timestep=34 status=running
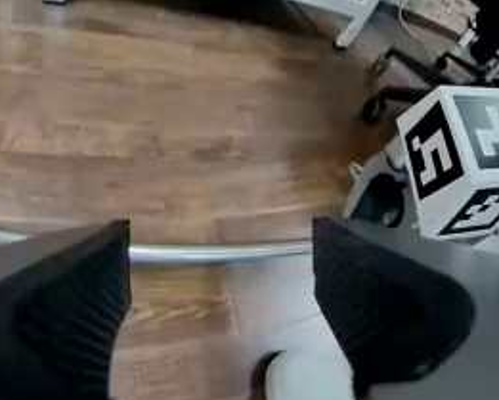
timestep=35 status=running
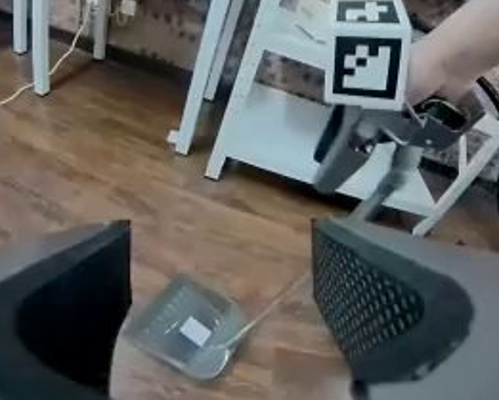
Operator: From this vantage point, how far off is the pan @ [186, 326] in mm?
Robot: 772 millimetres
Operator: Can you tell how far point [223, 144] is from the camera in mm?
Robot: 1010 millimetres
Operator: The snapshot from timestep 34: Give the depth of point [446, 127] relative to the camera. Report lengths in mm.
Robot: 161 millimetres
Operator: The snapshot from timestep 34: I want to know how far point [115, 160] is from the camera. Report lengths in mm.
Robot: 414 millimetres
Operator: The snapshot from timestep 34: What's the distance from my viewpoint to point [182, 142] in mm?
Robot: 481 millimetres
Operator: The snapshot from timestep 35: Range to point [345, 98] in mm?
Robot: 220 millimetres
